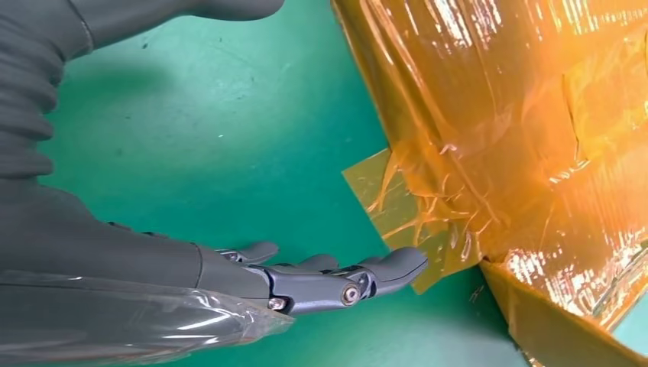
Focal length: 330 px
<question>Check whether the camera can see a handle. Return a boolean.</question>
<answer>False</answer>
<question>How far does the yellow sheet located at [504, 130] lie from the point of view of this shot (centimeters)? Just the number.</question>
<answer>32.1</answer>
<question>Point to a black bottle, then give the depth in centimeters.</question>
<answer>No black bottle in view</answer>
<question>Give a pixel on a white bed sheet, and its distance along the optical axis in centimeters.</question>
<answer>Not in view</answer>
